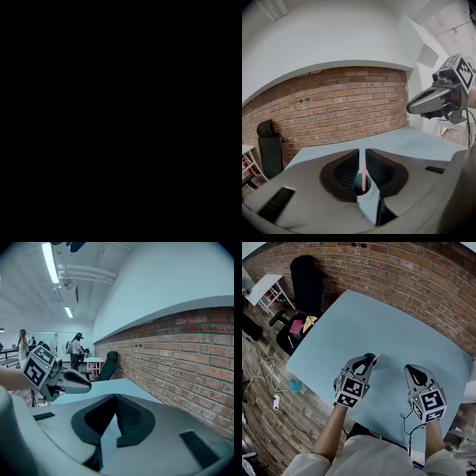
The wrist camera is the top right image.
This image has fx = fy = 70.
The 3D distance between pixel 317,59 and pixel 315,116 comes to 17.8 in.
The depth of pixel 303,109 is 20.1 in.
The straight-line distance between pixel 301,61 and pixel 311,143 is 28.0 in.
The distance from the camera to pixel 317,59 comes out to 14.1 in.
Looking at pixel 311,143 and pixel 379,148, what sits nearer the lens is pixel 379,148.
Given pixel 301,65 and pixel 315,116, the farther one from the lens is pixel 315,116.
The range from the camera to pixel 301,61 is 13.1 in.
